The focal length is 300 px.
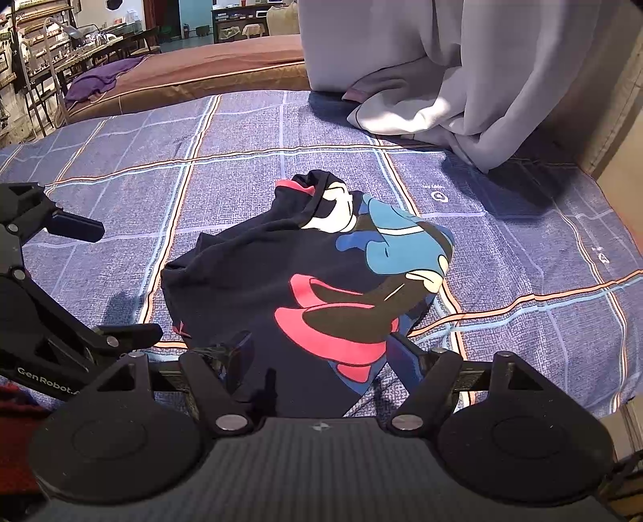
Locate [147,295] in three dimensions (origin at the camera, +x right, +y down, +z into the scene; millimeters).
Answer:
(-187, 33, 279)

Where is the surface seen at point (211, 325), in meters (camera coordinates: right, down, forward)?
(-0.089, 0.049, 0.222)

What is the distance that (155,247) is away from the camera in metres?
0.322

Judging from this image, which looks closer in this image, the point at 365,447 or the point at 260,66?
the point at 365,447

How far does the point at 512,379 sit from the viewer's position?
0.231 feet

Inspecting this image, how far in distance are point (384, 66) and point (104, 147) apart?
576 millimetres

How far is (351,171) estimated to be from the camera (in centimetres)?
42.3

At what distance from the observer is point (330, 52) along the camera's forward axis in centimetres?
42.6

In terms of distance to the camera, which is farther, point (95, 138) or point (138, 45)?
point (138, 45)

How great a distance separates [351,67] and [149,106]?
819mm

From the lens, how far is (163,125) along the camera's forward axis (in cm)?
50.6

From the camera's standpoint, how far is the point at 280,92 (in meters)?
0.569

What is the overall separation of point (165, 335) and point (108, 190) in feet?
1.000

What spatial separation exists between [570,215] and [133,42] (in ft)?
14.418

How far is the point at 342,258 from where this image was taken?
0.284 metres

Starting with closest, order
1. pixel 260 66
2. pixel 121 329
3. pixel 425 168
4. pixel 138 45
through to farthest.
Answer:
pixel 121 329, pixel 425 168, pixel 260 66, pixel 138 45

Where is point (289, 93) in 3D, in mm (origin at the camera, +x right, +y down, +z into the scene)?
(-75, -365, 566)

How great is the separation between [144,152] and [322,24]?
0.377 meters

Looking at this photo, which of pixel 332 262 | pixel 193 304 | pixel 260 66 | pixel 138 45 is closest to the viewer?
pixel 193 304

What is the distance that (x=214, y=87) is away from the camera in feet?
2.912

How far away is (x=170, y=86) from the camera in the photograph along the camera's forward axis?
82.4cm

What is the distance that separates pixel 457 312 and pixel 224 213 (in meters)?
0.293

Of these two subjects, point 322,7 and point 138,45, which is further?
point 138,45
